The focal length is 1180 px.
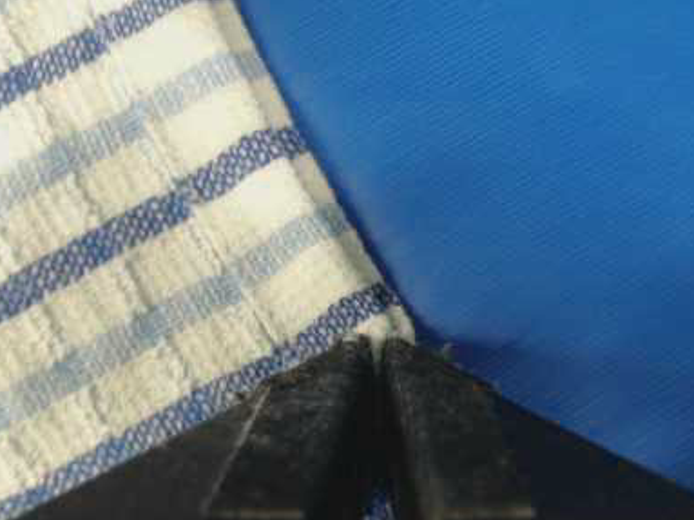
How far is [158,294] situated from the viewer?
0.169m

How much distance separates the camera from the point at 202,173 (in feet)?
0.562

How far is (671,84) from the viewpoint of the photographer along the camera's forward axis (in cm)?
16.3

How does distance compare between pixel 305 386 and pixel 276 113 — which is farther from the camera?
pixel 276 113

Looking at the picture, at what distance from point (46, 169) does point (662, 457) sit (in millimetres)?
95

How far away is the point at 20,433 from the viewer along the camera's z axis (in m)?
0.167

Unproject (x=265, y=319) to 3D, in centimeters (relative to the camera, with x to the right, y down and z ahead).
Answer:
(-1.2, 0.9, 16.9)

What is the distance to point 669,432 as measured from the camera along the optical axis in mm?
158

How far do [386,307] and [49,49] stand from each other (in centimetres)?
6.1

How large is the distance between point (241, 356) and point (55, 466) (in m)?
0.031

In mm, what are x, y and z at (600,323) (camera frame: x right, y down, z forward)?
(35, 9, 161)

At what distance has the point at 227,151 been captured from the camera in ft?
0.564

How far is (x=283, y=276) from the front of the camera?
0.555 feet

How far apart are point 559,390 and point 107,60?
8.0 cm

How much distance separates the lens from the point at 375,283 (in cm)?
17.0

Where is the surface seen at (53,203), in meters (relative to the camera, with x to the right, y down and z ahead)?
(-0.042, -0.008, 0.170)

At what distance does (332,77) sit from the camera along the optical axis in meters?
0.165

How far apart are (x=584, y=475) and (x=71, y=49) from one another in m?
0.110

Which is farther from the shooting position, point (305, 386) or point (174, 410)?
point (174, 410)

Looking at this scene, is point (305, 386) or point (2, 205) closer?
point (305, 386)
